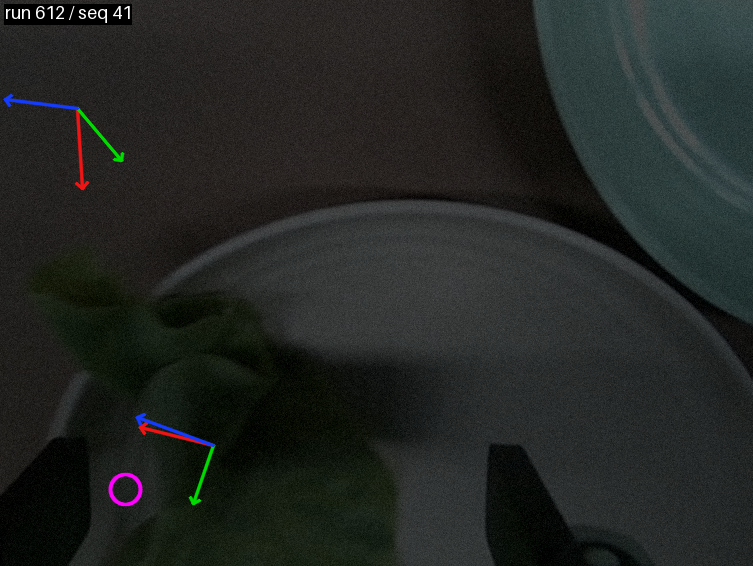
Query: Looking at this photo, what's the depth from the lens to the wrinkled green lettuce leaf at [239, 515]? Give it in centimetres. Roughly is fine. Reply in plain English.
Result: About 19 cm from the camera.
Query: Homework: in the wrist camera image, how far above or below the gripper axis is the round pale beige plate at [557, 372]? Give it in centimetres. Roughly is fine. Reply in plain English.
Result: Target offset 2 cm up.
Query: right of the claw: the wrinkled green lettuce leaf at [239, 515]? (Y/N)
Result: N
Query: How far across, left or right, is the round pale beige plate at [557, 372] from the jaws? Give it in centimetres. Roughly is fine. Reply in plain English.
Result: Estimate: 7 cm to the right.
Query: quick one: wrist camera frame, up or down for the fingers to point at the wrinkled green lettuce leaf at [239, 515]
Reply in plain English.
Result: That's a move down.
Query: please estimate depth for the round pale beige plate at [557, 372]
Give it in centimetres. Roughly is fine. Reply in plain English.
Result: Around 19 cm.
